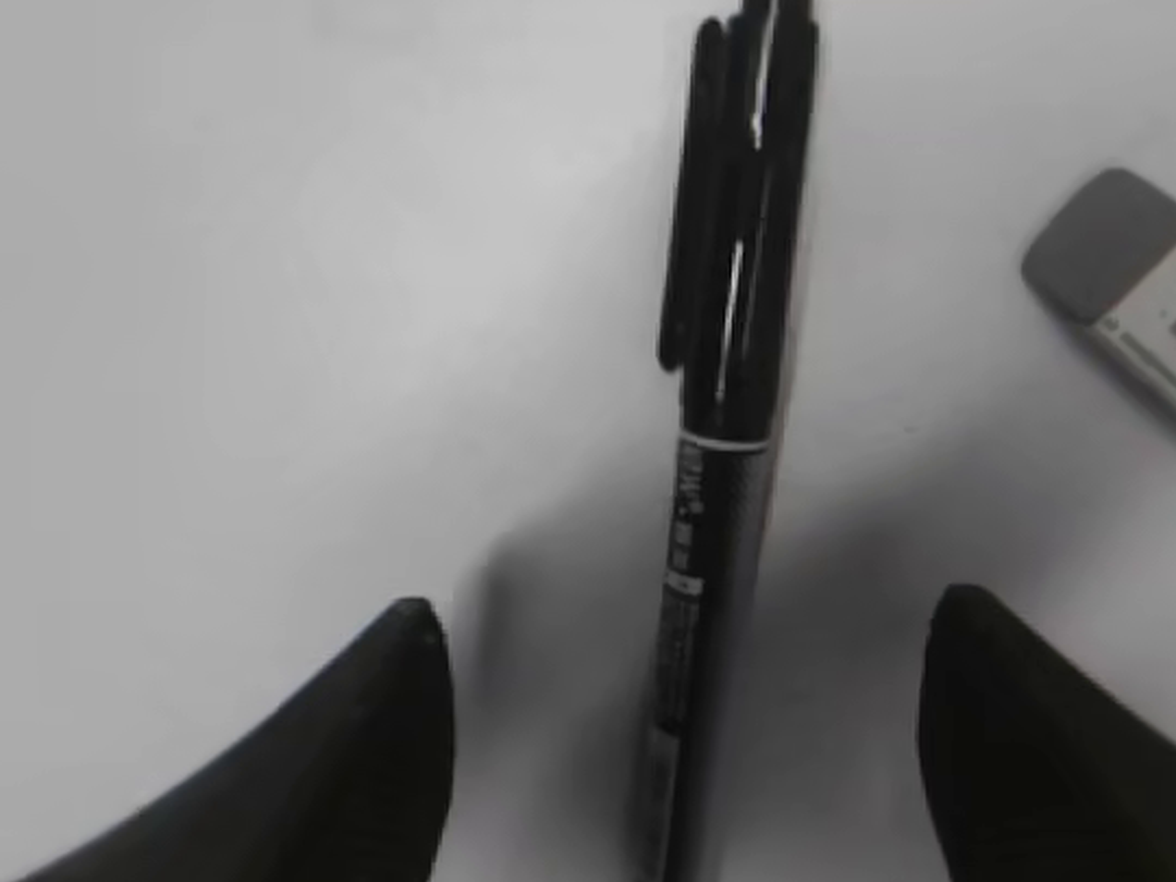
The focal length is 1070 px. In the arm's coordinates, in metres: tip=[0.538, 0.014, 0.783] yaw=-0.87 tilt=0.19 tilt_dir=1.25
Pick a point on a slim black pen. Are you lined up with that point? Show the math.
Slim black pen: pixel (717, 475)
Going straight down, the gripper lands at: (690, 680)
Offset right in the picture ≈ 0.003 m
Offset up in the picture ≈ 0.025 m
Picture right, in the arm's axes = (cos(yaw), sin(yaw)) = (cos(-0.87), sin(-0.87)) = (0.645, -0.764)
Picture up, in the arm's axes = (-sin(yaw), cos(yaw)) = (0.764, 0.645)
Move = offset right × picture right + offset up × picture up = 0.003 × (0.645, -0.764) + 0.025 × (0.764, 0.645) = (0.021, 0.014) m
New position = tip + move = (0.538, 0.014) + (0.021, 0.014) = (0.559, 0.028) m
Length of the move = √(0.021² + 0.014²) = 0.025 m
Lined up (within 0.02 m)? 0.025 ≥ 0.02, so no
